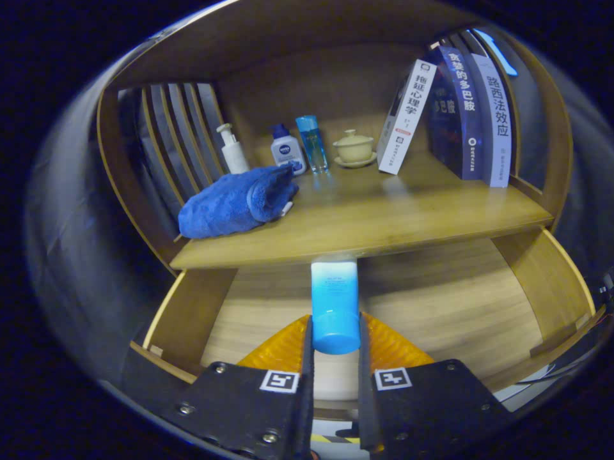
[request] Check whether the point at (266, 222) lies at a greater depth than the countertop at (370, 217). Return a boolean.
[reply] True
[request] In terms of distance to the camera, which is greater: the point at (197, 142) or the drawer at (447, 306)? Tell me briefly.
[reply] the point at (197, 142)
[request] Looking at this photo, is the point at (184, 197) farther from the camera than the point at (429, 306)? Return a boolean.
[reply] True
[request] What's the distance to the point at (208, 344) from the camera position? Tell me briefly.
[reply] 25.4 cm from the camera.
[request] camera to the point at (252, 245) distance pls
Answer in a sentence.
[reply] That's 25.0 cm.
[request] In this picture, how far from the camera is the point at (483, 319)? Answer in a sentence.
[reply] That's 16.7 cm.
